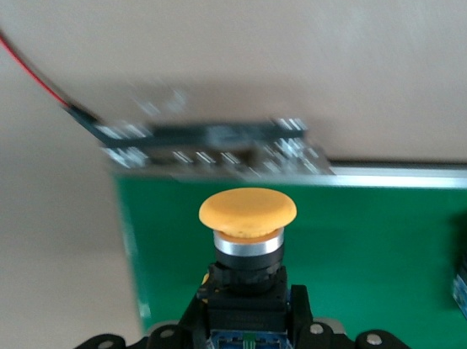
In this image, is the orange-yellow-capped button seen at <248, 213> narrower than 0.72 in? No.
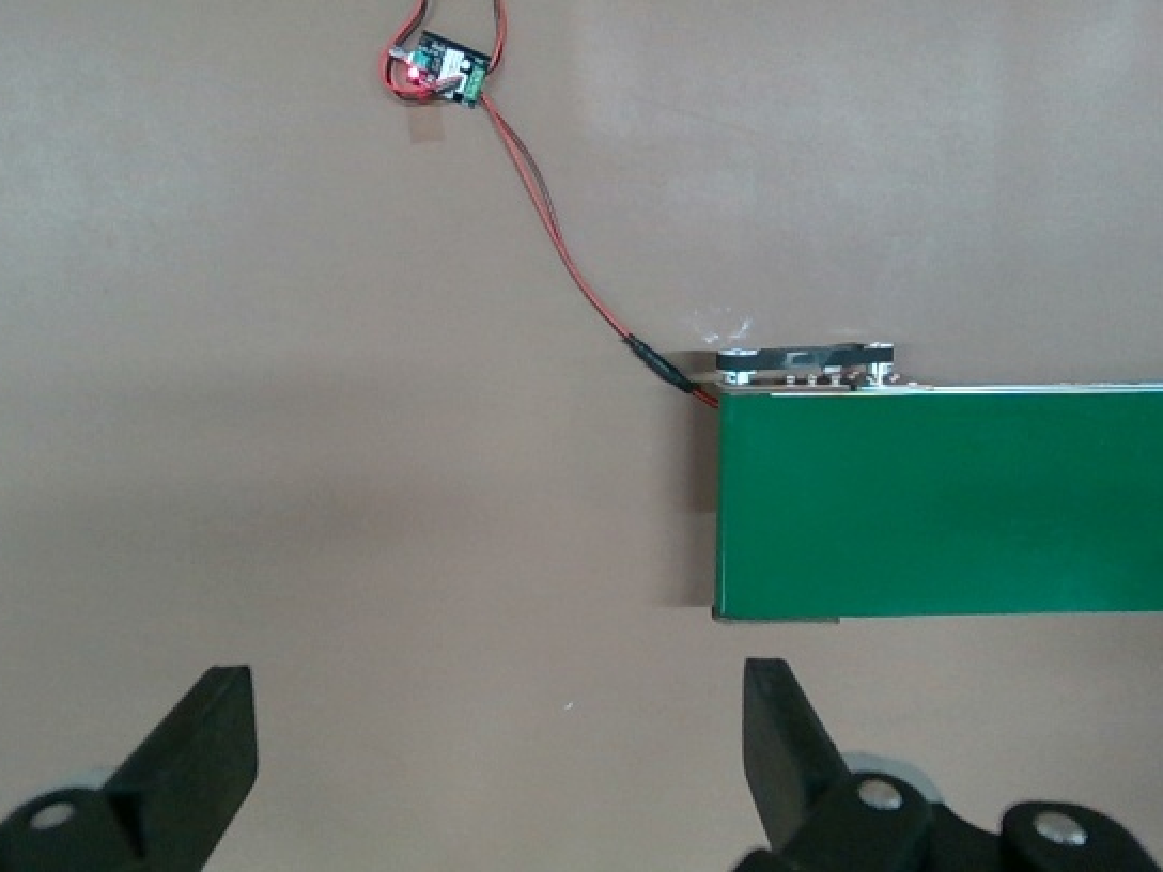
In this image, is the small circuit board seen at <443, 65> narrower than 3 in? Yes.
